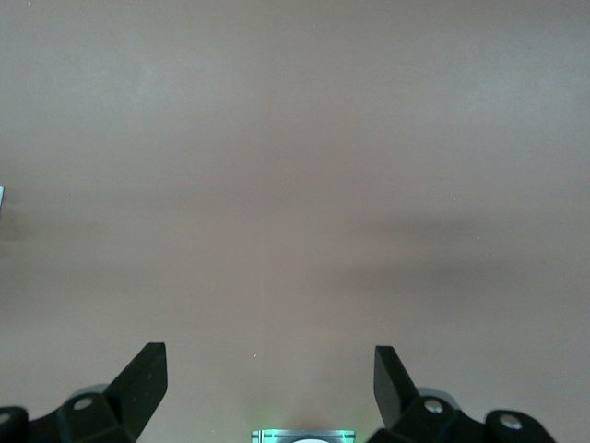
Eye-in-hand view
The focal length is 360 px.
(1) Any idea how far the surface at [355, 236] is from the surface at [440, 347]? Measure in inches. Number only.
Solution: 10.1
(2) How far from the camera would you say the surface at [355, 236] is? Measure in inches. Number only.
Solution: 22.6
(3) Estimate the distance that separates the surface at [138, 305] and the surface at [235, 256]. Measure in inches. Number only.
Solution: 7.3
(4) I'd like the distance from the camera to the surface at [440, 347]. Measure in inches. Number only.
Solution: 24.5
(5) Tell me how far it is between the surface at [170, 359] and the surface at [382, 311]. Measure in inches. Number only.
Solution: 14.8
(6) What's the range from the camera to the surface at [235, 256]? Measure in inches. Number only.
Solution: 22.7
